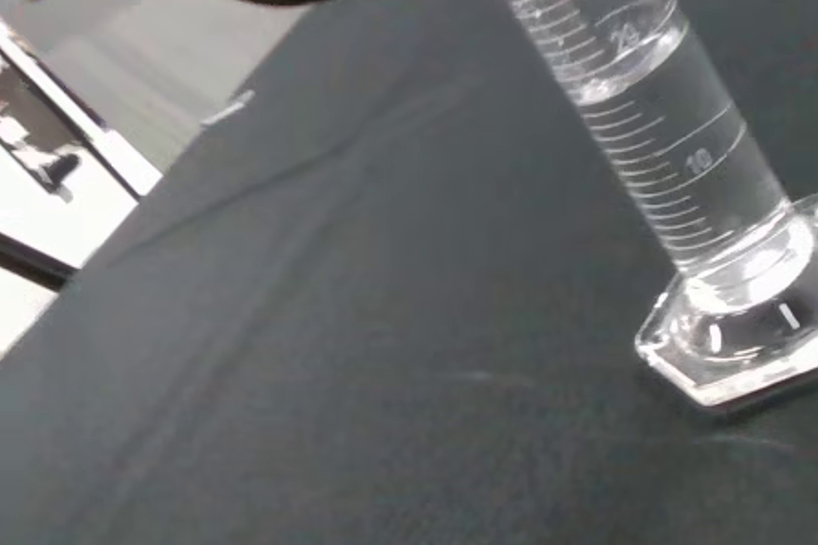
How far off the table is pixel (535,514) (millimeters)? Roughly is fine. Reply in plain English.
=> Pixel (535,514) is 0 mm above the table.
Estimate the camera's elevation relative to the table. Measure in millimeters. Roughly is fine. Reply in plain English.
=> The lens's height over the table is 138 mm.
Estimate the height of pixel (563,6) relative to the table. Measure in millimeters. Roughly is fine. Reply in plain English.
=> Pixel (563,6) is 83 mm above the table.
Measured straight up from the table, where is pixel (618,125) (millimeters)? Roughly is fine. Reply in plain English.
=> Relative to the table, the height of pixel (618,125) is 59 mm.
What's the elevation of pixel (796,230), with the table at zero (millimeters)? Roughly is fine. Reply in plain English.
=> Relative to the table, the height of pixel (796,230) is 16 mm.
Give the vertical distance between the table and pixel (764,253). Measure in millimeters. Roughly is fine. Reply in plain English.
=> Measured up from the table, pixel (764,253) is at 19 mm.
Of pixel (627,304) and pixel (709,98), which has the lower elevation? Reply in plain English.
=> Of pixel (627,304) and pixel (709,98), pixel (627,304) is lower.
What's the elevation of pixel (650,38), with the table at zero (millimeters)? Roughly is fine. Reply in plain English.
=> Relative to the table, the height of pixel (650,38) is 69 mm.
